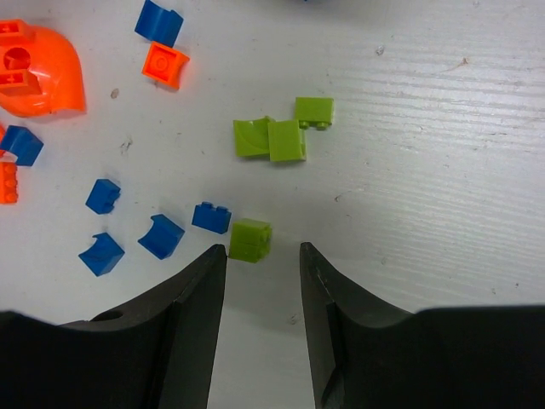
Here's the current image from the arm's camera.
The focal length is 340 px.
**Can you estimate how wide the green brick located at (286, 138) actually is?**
1.4 cm

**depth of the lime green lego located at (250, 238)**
14.5 cm

